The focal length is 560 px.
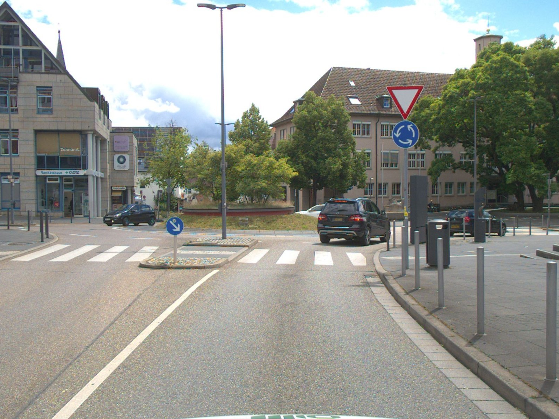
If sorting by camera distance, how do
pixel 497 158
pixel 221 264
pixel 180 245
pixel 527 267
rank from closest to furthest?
pixel 527 267
pixel 221 264
pixel 180 245
pixel 497 158

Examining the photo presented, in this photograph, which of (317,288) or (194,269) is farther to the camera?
(194,269)

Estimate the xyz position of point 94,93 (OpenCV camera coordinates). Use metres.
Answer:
(-16.16, -9.71, 48.99)

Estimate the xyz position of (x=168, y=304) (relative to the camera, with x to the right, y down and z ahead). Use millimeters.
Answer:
(-1707, 1396, 8662)

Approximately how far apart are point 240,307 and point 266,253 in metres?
8.90

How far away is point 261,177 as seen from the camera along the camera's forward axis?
3255 centimetres

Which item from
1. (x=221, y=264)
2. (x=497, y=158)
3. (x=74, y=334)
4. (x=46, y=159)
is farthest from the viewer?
(x=497, y=158)

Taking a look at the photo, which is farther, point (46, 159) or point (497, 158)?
point (497, 158)

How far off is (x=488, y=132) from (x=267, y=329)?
192 ft

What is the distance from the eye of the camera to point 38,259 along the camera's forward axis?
1501cm

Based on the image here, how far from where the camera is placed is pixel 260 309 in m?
8.29

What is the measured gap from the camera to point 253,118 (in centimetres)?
7934

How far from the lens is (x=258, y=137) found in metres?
79.1

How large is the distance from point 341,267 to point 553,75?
45.2 meters

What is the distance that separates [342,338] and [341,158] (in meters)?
49.5

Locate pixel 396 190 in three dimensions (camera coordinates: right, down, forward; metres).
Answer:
(14.36, -2.19, 69.87)

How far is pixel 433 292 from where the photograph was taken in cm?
912

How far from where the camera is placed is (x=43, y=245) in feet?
60.8

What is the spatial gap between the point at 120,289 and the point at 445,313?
5635 mm

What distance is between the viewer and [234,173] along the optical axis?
34814 mm

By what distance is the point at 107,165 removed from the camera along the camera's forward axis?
184 feet

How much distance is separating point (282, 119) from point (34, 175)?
3758cm

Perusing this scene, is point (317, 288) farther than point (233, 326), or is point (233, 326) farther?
point (317, 288)
